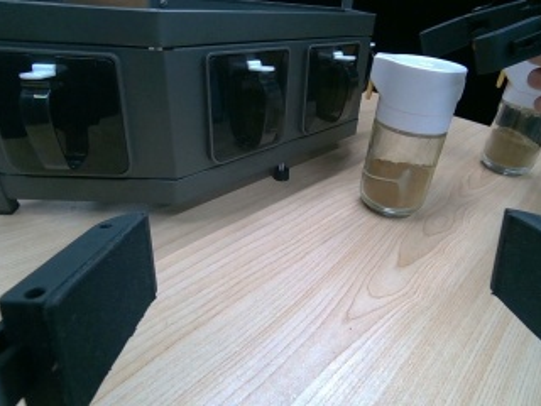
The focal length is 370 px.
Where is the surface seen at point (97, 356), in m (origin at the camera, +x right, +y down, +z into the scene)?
(-0.033, 0.029, 0.071)

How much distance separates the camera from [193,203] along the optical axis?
1.007 feet

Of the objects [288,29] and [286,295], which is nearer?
[286,295]

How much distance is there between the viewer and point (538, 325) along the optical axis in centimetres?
8.2

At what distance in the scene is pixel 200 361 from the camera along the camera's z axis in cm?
17.6

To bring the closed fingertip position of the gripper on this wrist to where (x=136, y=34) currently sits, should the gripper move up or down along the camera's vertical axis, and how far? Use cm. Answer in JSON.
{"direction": "up", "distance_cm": 11.2}

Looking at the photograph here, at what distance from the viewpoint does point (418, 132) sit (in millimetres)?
271

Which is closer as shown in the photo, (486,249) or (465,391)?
(465,391)

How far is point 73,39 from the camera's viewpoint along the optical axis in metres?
0.23

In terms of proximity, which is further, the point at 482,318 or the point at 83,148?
the point at 83,148

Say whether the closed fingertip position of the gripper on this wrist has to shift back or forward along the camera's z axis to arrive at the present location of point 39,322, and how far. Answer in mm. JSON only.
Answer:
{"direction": "back", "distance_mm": 54}

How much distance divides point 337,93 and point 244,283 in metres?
0.22

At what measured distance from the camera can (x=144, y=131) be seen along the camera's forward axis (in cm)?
26.0

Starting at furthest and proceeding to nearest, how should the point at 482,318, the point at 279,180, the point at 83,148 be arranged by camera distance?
the point at 279,180 → the point at 83,148 → the point at 482,318

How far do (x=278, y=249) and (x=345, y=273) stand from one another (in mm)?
50

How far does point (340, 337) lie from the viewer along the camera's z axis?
0.20 meters

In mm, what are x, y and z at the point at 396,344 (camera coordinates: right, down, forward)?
(68, 76, 196)

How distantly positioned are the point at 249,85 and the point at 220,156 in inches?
2.39

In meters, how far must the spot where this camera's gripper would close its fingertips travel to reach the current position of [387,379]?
0.11

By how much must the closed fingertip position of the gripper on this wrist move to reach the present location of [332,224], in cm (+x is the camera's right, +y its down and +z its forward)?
(3.7, 0.9, 18.5)

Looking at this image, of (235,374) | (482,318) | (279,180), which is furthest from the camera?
(279,180)

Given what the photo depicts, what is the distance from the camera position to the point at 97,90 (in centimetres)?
24.4

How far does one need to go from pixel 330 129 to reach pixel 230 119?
148mm

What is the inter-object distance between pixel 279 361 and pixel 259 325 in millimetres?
24

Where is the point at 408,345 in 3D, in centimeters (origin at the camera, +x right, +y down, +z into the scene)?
(7.5, 7.8, 19.6)

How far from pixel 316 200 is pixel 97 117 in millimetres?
185

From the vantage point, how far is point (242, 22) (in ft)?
0.89
